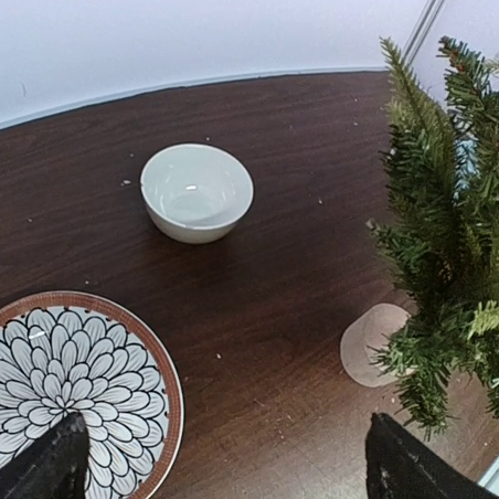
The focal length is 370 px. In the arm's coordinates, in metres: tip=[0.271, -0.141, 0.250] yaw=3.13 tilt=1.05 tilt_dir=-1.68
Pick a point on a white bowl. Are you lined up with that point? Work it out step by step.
White bowl: at (197, 189)
Where the gripper would land if lowered straight down: (182, 462)
Gap right in the image ~ -0.003 m
Gap up in the image ~ 0.289 m
Image right, in the arm's axes = (cos(yaw), sin(yaw)) = (cos(3.13), sin(3.13)) = (-1.000, 0.012)
Image up, in the arm's axes = (-sin(yaw), cos(yaw)) = (-0.012, -1.000)
Move = gap right * image right + gap up * image up = -0.003 * (-1.000, 0.012) + 0.289 * (-0.012, -1.000) = (0.000, -0.289) m
New position = tip + move = (0.271, -0.141) + (0.000, -0.289) = (0.271, -0.430) m
Distance to move = sqrt(0.000**2 + (-0.289)**2) = 0.289 m
Lined up (within 0.02 m)? 0.289 >= 0.02, so no
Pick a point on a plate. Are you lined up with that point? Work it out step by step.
Plate: at (56, 354)
Where the gripper would land if lowered straight down: (182, 462)
Gap right in the image ~ -0.122 m
Gap up in the image ~ 0.084 m
Image right, in the arm's axes = (cos(yaw), sin(yaw)) = (cos(3.13), sin(3.13)) = (-1.000, 0.012)
Image up, in the arm's axes = (-sin(yaw), cos(yaw)) = (-0.012, -1.000)
Move = gap right * image right + gap up * image up = -0.122 * (-1.000, 0.012) + 0.084 * (-0.012, -1.000) = (0.121, -0.085) m
New position = tip + move = (0.271, -0.141) + (0.121, -0.085) = (0.392, -0.226) m
Distance to move = sqrt(0.121**2 + (-0.085)**2) = 0.148 m
Lined up (within 0.02 m)? 0.148 >= 0.02, so no
